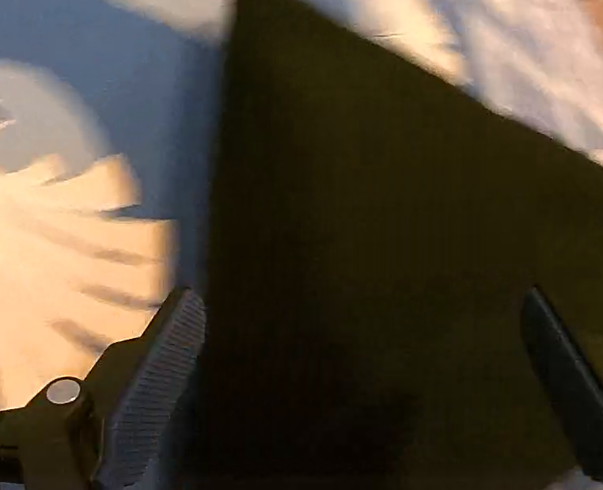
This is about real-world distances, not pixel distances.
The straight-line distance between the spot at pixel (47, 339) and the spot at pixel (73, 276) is 24 mm.
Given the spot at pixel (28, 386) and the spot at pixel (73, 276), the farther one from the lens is the spot at pixel (73, 276).
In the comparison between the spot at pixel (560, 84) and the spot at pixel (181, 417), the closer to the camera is the spot at pixel (181, 417).
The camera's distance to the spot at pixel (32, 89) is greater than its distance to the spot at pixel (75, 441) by 88 mm.
